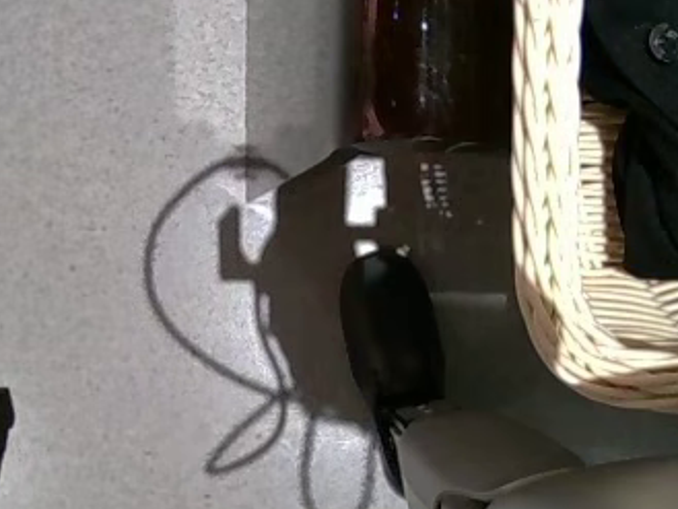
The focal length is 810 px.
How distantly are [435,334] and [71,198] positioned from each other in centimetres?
27.4

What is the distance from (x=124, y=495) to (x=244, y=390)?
0.386 feet

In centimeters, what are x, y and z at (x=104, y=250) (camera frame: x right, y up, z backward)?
(-16.6, 0.3, -56.3)

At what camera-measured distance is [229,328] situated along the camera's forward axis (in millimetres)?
568

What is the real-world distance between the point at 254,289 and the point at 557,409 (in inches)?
9.43

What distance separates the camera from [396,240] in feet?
1.896

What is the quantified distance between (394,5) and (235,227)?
1.030ft

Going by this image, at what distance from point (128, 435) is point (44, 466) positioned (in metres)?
0.068

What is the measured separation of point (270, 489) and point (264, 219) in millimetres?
193

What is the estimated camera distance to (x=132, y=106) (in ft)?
1.846

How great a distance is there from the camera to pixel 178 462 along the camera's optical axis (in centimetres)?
56.5

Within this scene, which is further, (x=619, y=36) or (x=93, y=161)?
(x=93, y=161)

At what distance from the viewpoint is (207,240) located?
56.6 cm

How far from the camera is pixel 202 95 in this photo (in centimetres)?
56.5

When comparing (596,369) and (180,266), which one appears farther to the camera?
(180,266)

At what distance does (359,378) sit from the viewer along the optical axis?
1.884 feet

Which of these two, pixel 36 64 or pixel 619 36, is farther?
pixel 36 64

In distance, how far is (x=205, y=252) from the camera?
0.567 m

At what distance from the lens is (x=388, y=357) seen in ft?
1.831

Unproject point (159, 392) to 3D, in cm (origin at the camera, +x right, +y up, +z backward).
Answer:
(-12.8, -9.9, -56.5)

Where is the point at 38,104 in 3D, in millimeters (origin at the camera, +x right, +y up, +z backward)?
(-210, 105, -561)
